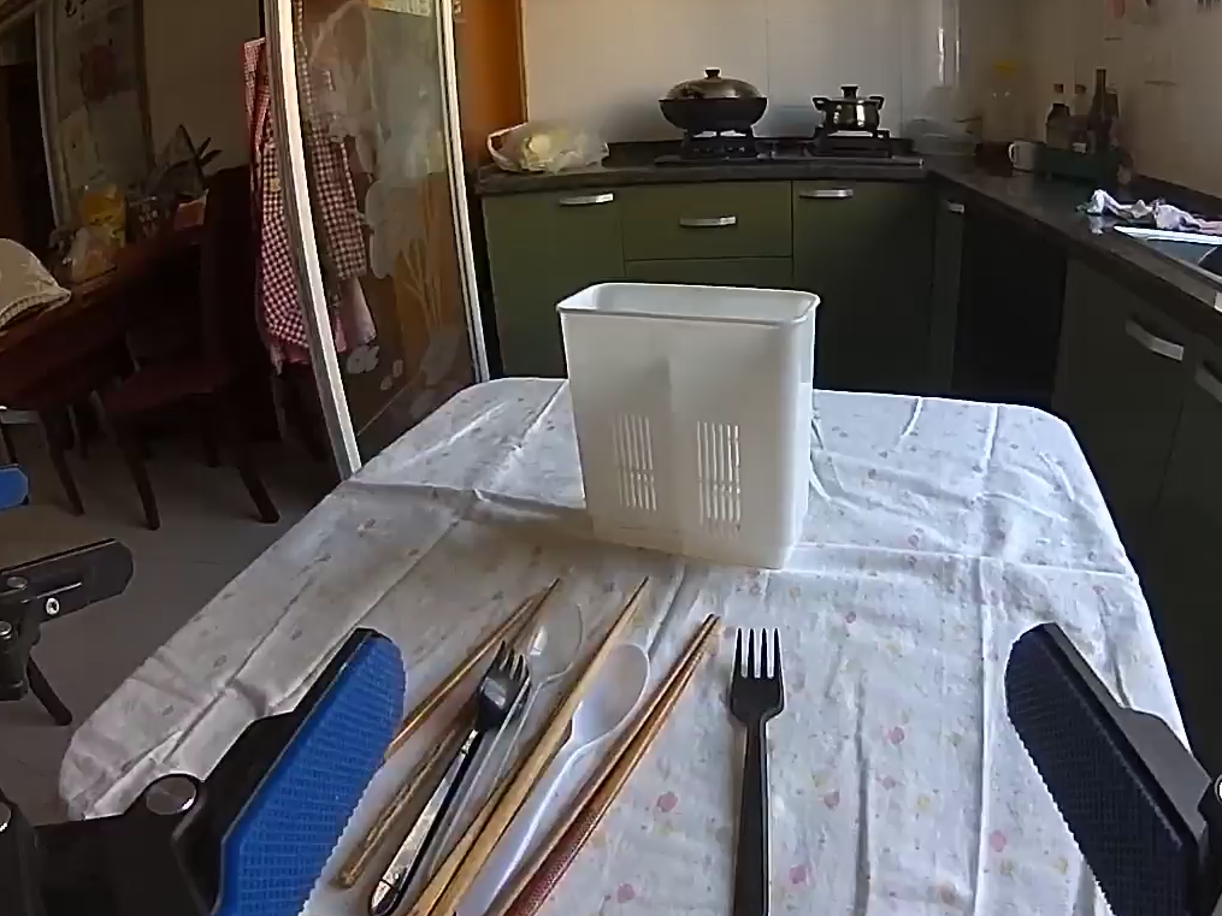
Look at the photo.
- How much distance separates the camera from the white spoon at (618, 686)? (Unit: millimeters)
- Around 354 millimeters.
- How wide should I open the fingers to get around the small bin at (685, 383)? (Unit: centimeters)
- 14.0 centimeters wide.
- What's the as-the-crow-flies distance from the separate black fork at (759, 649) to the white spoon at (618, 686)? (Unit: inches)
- approx 3.1 inches
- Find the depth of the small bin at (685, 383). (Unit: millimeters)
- Roughly 406 millimeters from the viewpoint.
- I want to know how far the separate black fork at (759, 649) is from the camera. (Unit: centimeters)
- Roughly 38.3 centimeters.
